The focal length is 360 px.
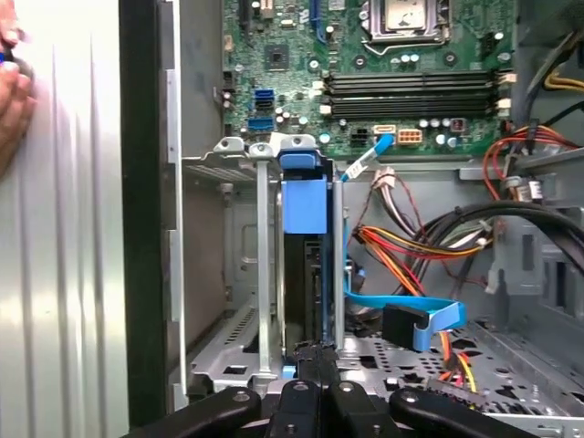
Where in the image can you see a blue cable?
(411, 315)

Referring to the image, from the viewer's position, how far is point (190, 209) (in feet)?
0.814

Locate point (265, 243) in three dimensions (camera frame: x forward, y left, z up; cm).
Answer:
(18.2, 1.3, -1.0)

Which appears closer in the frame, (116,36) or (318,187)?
(318,187)

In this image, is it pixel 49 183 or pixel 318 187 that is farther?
pixel 49 183

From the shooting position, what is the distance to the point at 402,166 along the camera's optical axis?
315 mm

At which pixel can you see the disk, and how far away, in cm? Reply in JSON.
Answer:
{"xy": [303, 275], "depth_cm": 18.2}

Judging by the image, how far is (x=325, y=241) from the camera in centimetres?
18.4

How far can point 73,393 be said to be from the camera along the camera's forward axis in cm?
36.0

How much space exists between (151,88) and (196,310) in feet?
0.483

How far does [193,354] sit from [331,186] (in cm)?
13.3

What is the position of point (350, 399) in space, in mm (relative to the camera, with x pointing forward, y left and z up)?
(108, -18, -53)

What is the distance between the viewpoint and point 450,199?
0.316 meters

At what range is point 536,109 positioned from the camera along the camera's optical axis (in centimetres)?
30.5

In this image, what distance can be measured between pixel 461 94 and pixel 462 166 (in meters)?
0.060

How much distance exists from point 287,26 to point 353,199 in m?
0.161

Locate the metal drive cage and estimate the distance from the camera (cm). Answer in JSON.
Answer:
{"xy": [264, 274], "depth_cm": 18.2}

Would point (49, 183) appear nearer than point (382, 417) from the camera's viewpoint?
No

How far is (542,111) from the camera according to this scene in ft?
0.999

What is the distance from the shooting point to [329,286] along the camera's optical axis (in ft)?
0.624
